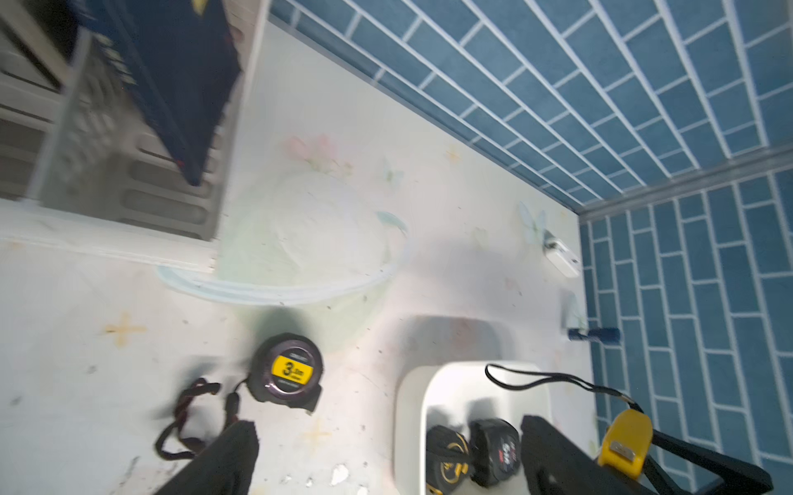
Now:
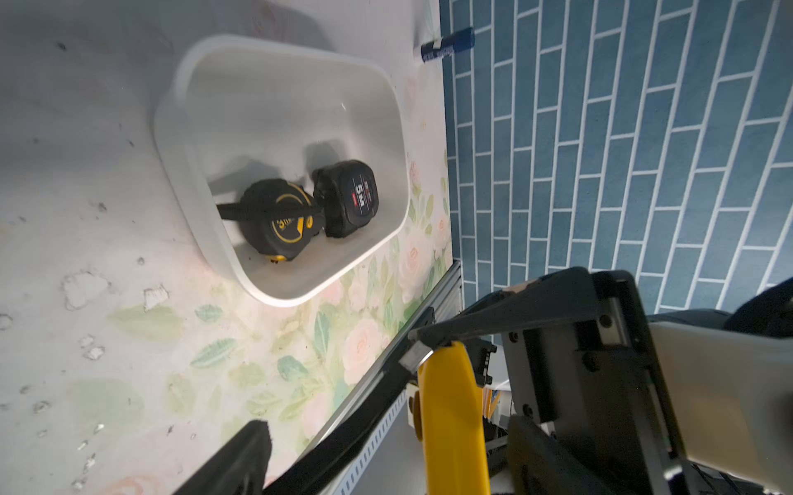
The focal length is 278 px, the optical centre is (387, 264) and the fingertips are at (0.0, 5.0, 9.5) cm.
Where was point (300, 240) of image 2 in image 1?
[455, 482]
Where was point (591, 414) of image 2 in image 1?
out of view
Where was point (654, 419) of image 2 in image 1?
out of view
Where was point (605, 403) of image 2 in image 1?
out of view
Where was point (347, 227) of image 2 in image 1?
[491, 479]
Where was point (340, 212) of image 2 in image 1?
[487, 463]
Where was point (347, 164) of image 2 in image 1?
[499, 425]
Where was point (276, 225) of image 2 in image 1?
[443, 466]
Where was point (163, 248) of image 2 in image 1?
[377, 459]
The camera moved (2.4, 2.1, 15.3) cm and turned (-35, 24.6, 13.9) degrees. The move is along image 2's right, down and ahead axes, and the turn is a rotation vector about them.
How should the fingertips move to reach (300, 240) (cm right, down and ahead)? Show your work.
In image 1: (455, 482)
Lens distortion: small
Without the rotation = (455, 482) rotated by (35, -24.6, -13.9) degrees = (351, 272)
Shift in x = 351 − 300 = 51 px
Pixels from centre = 351 − 387 = -36 px
Depth = (focal length × move right − pixels from centre × move ahead) ÷ shift = (278 × 2.4 − (-36) × 15.3) ÷ 51 = (667.2 − (-550.8)) ÷ 51 = 1218 ÷ 51 = 23.9 cm
Right of the camera = (x − centre x) × depth ÷ focal length = (300 − 387) × 23.9 ÷ 278 = -7.5 cm
Down from the camera = (y − centre y) × depth ÷ focal length = (240 − 264) × 23.9 ÷ 278 = -2.1 cm
From the fingertips = (right, down, depth) − fingertips = (-7.5, -2.1, 23.9) − (0.0, 5.0, 9.5) = (-7.5, -7.1, 14.4) cm
Between the fingers? no
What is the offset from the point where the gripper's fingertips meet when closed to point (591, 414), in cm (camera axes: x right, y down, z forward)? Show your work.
In image 1: out of view, so can't triangulate
Estimated depth ≈ 12.1 cm
Right of the camera ≈ 8.9 cm
Down from the camera ≈ 6.1 cm
From the fingertips = (right, down, depth) − fingertips = (8.9, 6.1, 12.1) − (0.0, 5.0, 9.5) = (8.9, 1.1, 2.6) cm
Between the fingers? no
